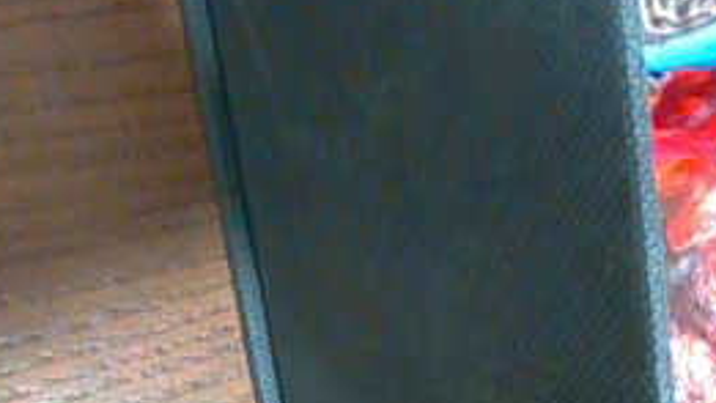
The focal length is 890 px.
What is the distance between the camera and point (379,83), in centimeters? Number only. 9.5
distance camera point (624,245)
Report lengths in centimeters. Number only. 7.0
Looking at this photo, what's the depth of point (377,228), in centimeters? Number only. 10.1
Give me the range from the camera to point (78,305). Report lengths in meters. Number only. 0.128
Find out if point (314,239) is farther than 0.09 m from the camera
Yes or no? Yes.
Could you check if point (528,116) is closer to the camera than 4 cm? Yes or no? No.
